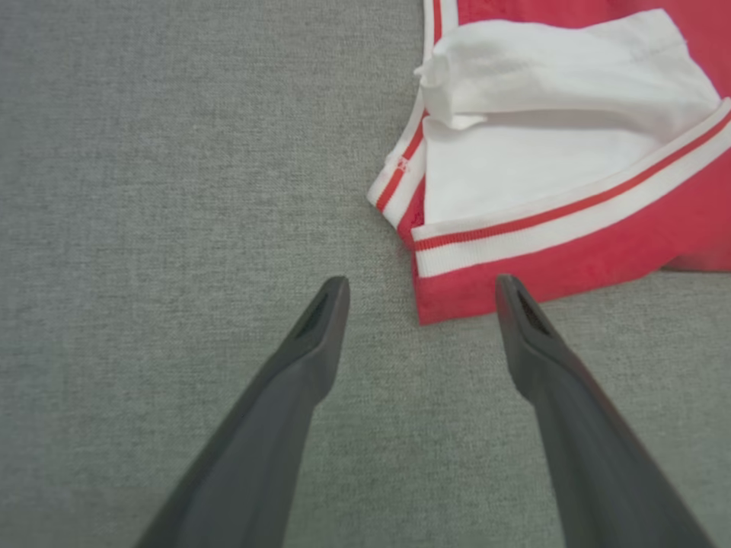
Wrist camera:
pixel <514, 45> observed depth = 4.9 in
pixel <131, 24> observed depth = 6.3 in
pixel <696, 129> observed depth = 5.3 in
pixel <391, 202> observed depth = 5.4 in
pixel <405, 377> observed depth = 5.3 in
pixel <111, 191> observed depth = 5.7 in
